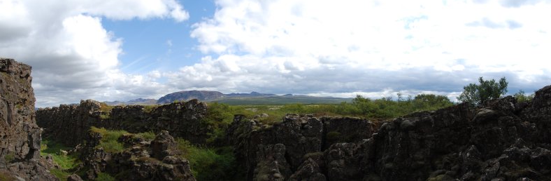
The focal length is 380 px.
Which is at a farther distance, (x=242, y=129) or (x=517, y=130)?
(x=242, y=129)

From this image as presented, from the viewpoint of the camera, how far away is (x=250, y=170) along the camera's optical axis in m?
36.5

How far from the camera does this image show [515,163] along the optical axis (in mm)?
17862

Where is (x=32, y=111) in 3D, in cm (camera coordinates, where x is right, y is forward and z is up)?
(-3038, 4764, -258)

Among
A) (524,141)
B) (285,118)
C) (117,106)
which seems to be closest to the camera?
(524,141)

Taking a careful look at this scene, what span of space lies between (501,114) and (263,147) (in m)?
18.8

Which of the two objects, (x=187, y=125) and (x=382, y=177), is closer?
(x=382, y=177)

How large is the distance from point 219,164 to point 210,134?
9.19 m

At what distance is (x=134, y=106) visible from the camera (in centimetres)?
6622

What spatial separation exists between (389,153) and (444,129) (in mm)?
3772

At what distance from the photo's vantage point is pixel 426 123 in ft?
82.4

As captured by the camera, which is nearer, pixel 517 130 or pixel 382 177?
pixel 517 130

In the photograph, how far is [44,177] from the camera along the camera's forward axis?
32.3m

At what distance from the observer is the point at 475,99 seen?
58.7 metres

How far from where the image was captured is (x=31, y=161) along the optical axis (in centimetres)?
3377

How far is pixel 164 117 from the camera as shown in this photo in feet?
190

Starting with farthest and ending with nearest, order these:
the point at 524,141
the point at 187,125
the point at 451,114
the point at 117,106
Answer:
the point at 117,106
the point at 187,125
the point at 451,114
the point at 524,141

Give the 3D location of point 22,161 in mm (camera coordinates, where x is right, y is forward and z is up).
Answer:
(-23231, 35016, -6522)

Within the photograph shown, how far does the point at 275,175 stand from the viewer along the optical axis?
28980mm

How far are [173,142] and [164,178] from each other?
796 centimetres

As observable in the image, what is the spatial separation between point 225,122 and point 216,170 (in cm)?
1174

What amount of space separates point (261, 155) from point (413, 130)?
13519 mm

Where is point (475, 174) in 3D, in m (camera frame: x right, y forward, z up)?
(9.90, 19.00, -4.15)
